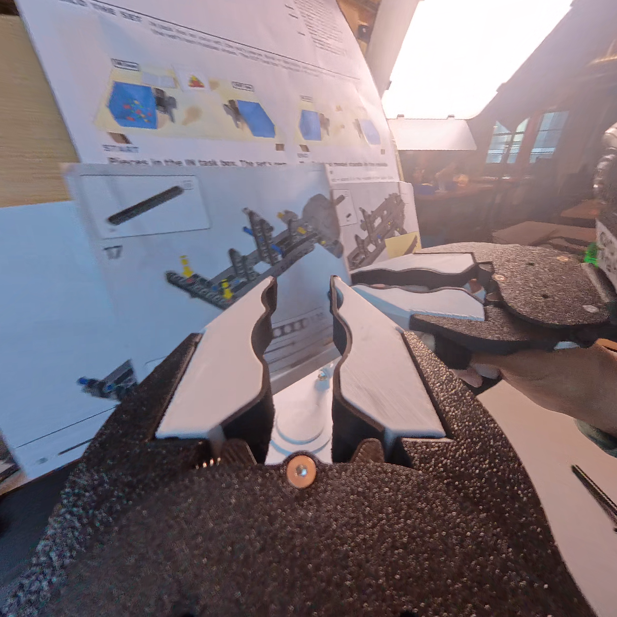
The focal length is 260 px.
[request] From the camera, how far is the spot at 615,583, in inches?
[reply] 8.2
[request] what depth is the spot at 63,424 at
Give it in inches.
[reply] 5.1
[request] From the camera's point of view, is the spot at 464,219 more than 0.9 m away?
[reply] no
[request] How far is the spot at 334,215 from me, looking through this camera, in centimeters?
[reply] 21.1
